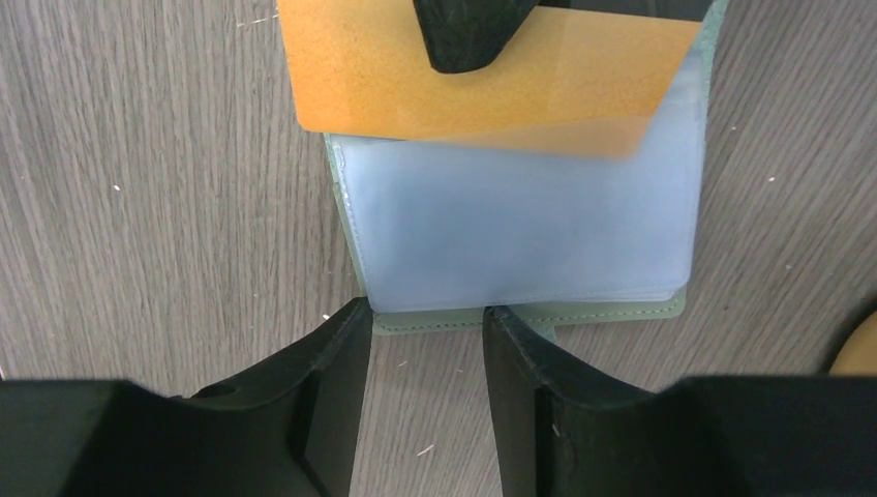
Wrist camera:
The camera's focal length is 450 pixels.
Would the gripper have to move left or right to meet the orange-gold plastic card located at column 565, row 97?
right
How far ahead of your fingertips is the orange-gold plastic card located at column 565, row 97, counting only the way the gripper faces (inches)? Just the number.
0.5
